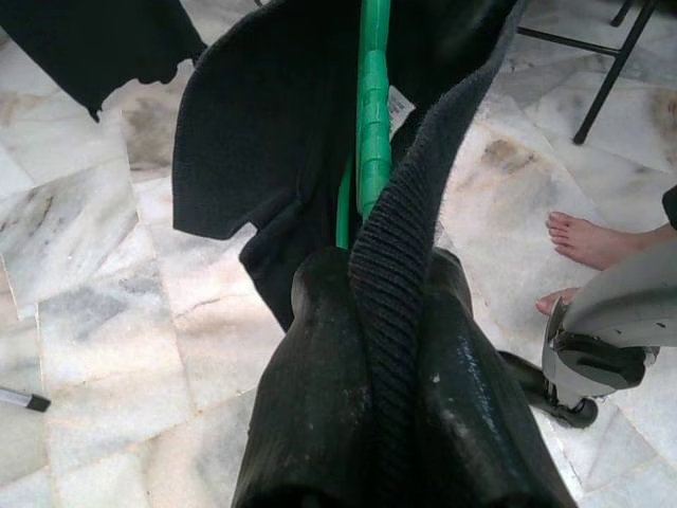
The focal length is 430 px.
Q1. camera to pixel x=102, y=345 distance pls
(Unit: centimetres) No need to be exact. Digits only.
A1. 85

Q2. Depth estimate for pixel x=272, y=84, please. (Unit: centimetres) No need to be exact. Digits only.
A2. 14

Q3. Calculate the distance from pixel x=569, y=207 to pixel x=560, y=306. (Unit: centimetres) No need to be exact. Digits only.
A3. 55

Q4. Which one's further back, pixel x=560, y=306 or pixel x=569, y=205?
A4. pixel x=569, y=205

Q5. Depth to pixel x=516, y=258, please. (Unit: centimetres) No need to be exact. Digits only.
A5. 88

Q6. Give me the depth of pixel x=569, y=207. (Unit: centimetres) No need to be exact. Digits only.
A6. 93

